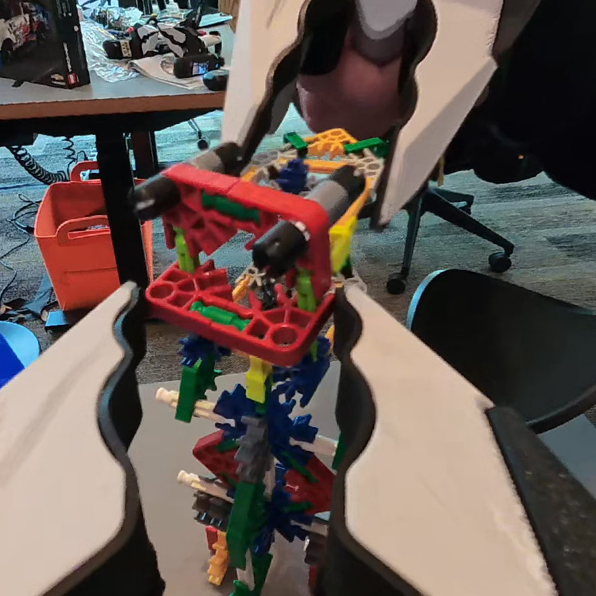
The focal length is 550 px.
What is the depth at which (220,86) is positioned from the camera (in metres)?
1.267

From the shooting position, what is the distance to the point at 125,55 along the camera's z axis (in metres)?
1.480

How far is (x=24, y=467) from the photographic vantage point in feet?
0.246

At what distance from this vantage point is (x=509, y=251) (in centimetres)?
189.9

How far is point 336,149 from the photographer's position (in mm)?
183

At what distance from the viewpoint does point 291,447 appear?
0.589ft

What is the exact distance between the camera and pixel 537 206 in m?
2.363

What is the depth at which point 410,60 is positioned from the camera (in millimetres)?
205

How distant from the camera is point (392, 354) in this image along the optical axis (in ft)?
0.350
